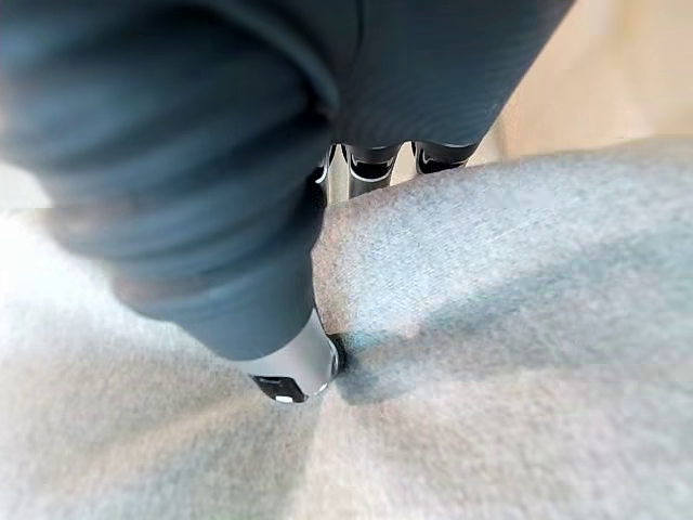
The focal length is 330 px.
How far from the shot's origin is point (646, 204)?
101 millimetres

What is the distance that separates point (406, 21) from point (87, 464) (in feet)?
0.453

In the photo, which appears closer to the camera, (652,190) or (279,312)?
(279,312)

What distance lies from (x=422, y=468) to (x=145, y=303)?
0.252 ft

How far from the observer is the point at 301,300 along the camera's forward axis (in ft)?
0.254

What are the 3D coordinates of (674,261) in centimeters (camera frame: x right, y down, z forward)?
(9.9, -0.4, 9.6)

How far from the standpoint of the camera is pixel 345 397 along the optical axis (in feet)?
0.327

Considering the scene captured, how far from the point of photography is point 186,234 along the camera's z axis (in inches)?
2.08

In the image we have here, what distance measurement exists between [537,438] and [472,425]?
0.049 ft

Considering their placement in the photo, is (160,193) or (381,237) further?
(381,237)

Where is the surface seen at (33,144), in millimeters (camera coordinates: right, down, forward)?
(-39, -16, 41)

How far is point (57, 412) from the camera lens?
0.104 metres

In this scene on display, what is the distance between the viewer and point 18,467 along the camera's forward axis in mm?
96

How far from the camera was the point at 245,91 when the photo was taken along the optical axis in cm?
4.5

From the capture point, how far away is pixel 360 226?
10.1 cm

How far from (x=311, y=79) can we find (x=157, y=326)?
9.5 centimetres

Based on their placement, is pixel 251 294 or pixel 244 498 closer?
pixel 251 294

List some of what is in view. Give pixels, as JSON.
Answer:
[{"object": "cushion", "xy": [487, 325]}]
